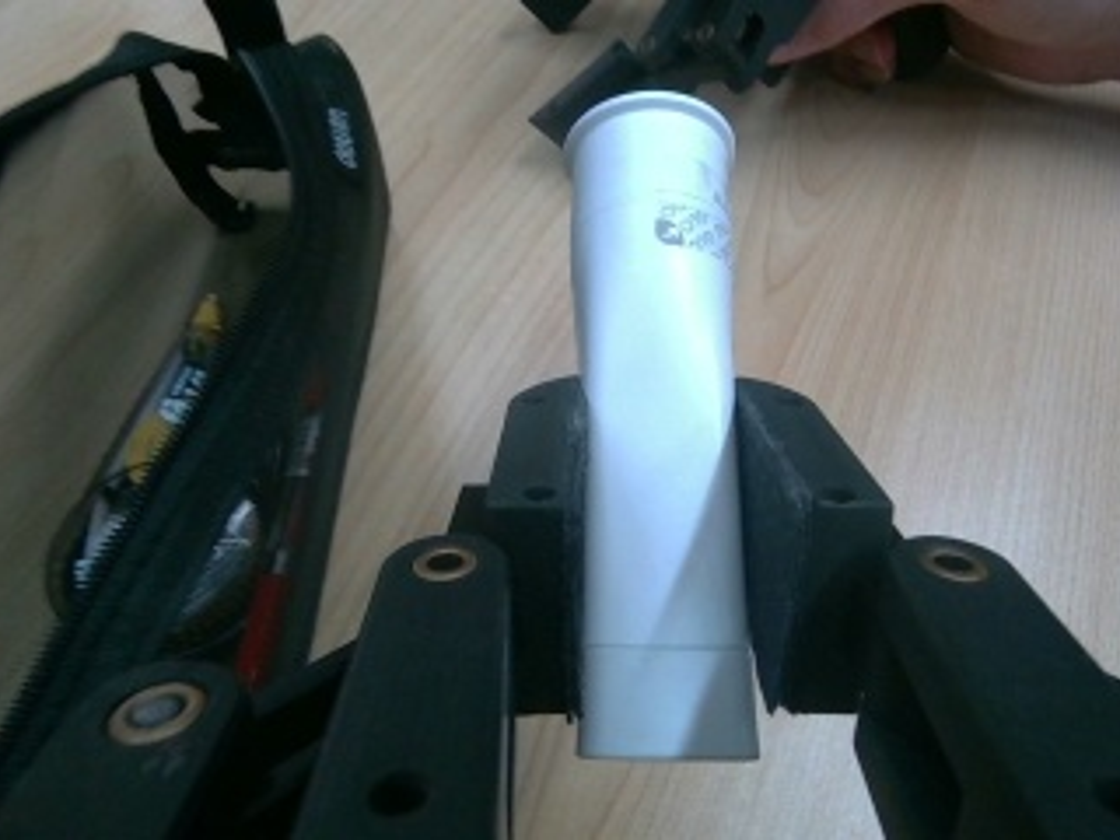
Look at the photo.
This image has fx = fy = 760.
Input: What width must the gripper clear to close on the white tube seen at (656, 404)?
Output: 1.9 centimeters
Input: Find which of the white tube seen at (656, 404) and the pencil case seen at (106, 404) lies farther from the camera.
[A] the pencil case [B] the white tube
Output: A
